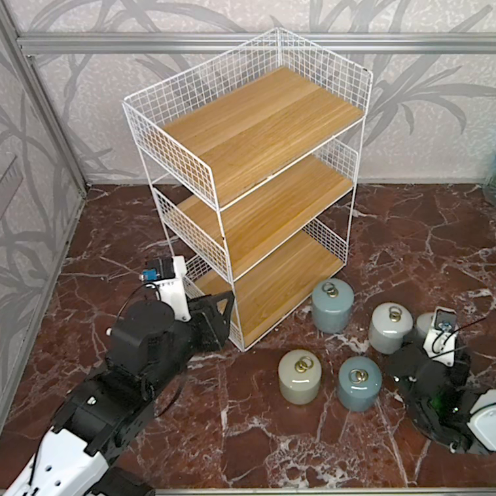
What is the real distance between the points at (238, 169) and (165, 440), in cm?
50.1
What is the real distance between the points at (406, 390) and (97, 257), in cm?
73.9
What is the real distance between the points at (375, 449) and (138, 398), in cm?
46.1
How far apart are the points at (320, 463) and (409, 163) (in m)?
0.754
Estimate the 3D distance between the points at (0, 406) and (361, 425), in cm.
69.0
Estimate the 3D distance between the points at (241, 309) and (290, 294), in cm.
10.8
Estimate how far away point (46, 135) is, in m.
1.107
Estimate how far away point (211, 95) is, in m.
0.778
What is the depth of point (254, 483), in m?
0.797
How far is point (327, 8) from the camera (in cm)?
93.4
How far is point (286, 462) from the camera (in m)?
0.816
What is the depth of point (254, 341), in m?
0.949
